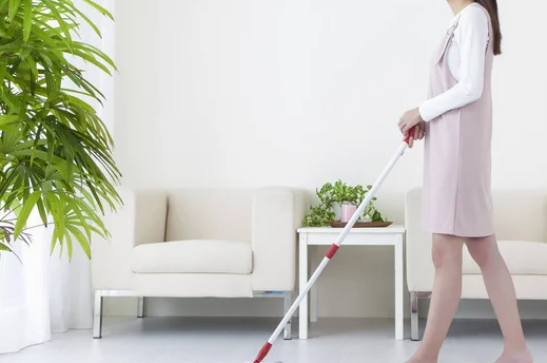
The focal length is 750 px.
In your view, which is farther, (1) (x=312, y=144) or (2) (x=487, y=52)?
(1) (x=312, y=144)

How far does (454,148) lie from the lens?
7.84 ft

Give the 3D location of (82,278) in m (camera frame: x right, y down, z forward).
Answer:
(-0.97, 0.49, 3.82)

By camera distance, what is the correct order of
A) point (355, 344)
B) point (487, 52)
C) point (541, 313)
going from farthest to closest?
point (541, 313), point (355, 344), point (487, 52)

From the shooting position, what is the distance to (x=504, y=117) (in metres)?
4.12

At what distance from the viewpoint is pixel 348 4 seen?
4.28m

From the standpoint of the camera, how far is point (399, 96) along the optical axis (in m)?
4.21

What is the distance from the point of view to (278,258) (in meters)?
3.37

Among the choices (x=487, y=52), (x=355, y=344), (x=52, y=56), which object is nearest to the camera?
(x=52, y=56)

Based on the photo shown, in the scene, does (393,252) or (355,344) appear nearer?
(355,344)

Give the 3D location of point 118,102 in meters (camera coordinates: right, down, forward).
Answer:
(-0.90, -0.46, 4.39)

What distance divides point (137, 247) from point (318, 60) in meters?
1.58

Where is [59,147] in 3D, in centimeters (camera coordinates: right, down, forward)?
(-51, -8, 180)

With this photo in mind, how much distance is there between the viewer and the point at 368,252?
163 inches

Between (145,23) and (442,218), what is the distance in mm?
2578

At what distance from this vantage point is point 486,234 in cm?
243

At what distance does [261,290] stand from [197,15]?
5.95 ft

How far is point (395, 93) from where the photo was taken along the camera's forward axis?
13.8 feet

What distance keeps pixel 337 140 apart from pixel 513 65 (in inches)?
41.3

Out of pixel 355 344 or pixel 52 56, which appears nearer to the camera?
pixel 52 56

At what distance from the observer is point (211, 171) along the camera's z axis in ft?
14.1

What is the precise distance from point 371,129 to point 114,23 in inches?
63.6

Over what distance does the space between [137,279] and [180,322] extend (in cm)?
64
